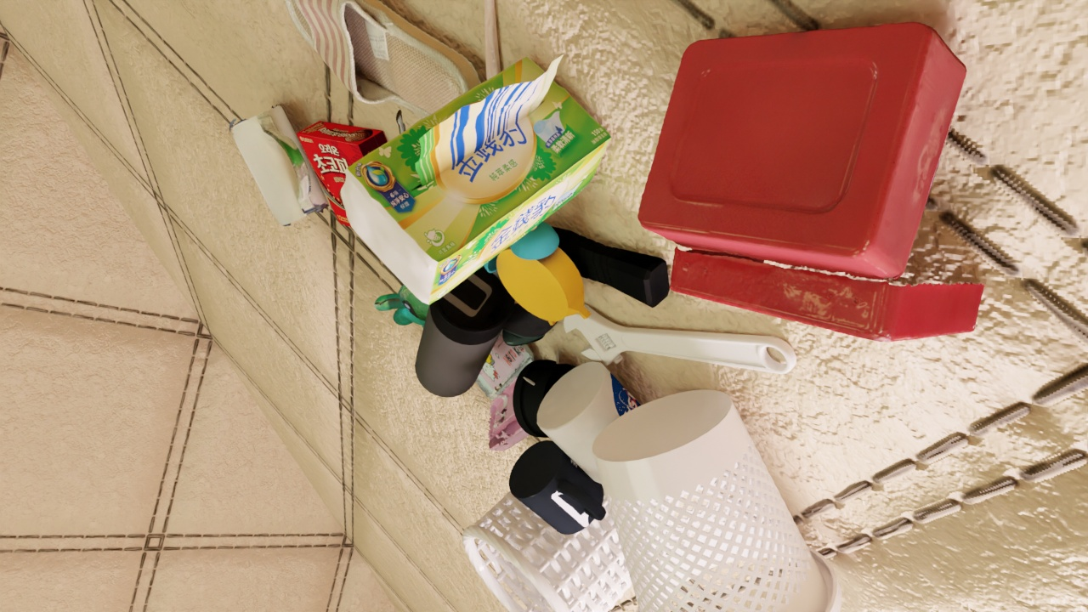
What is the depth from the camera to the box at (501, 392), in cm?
100.7
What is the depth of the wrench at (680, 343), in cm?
72.4
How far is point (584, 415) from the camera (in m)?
0.778
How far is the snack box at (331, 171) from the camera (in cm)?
97.3
